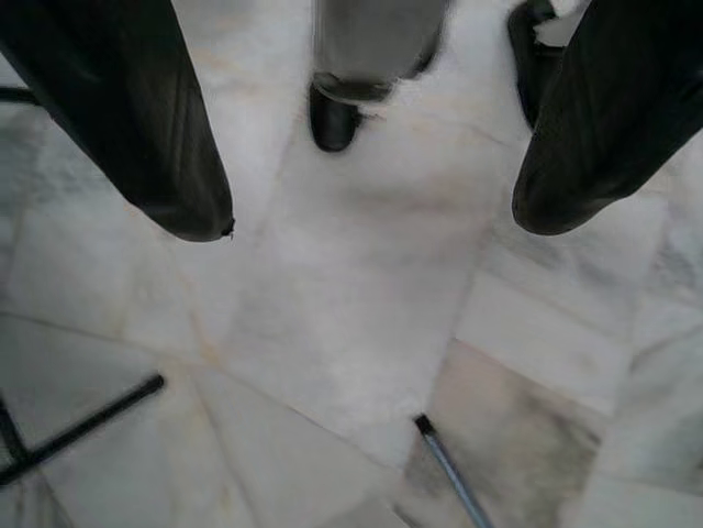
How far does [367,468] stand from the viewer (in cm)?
67.0

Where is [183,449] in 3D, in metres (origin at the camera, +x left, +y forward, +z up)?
(0.257, 0.662, -0.279)

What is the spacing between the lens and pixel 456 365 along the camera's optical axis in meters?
0.665

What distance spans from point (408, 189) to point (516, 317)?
255 mm

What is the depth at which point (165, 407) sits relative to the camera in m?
0.656

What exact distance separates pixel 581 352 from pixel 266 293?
493 millimetres

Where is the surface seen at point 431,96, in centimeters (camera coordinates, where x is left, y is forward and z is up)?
(-11.4, 63.0, 24.6)

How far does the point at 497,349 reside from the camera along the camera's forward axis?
66.5cm

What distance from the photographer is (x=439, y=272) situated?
654 mm

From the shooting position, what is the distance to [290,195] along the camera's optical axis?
0.637m

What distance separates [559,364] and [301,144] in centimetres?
51.4

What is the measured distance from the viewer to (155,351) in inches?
25.60

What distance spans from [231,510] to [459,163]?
63.4 centimetres

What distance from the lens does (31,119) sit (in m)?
0.618

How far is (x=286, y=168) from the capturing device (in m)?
0.633

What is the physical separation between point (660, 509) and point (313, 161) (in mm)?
813

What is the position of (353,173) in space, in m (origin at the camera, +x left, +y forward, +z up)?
(-0.002, 0.637, 0.137)

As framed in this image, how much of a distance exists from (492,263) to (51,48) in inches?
25.00
